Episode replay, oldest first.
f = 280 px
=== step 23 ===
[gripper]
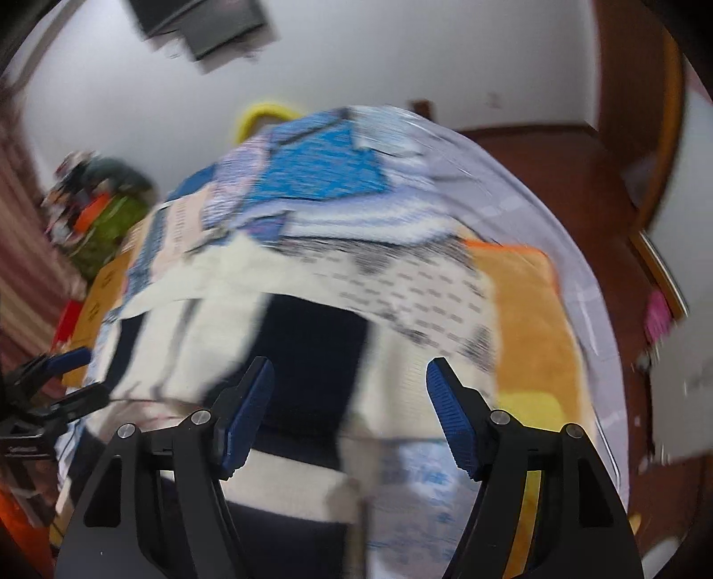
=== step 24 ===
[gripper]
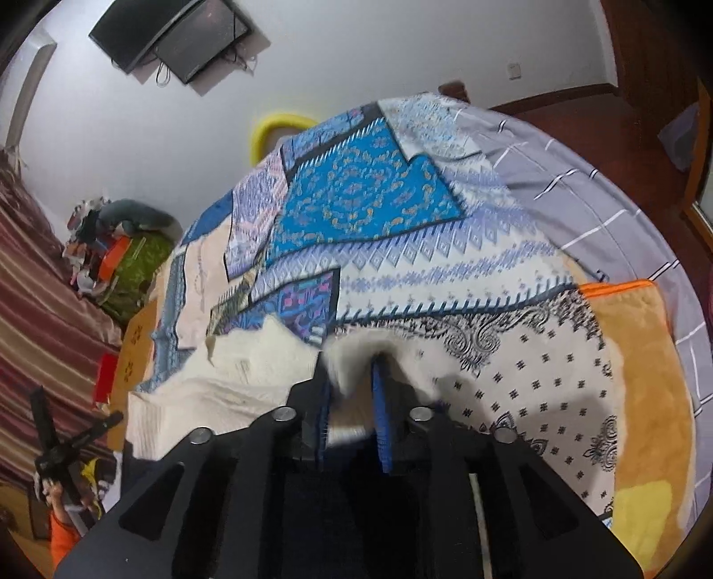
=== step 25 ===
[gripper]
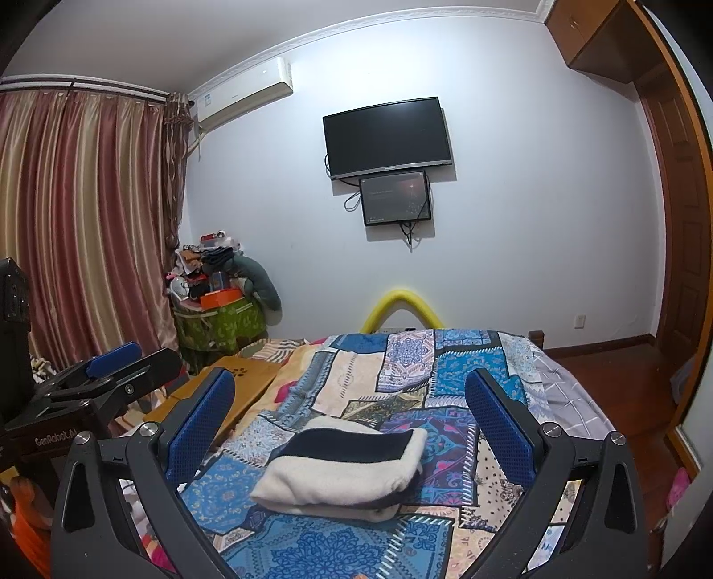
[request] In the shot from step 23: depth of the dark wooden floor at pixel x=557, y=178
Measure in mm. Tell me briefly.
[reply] The depth is 980 millimetres.
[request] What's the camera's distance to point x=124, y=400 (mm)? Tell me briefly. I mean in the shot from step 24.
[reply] Point x=124, y=400 sits about 582 millimetres away.
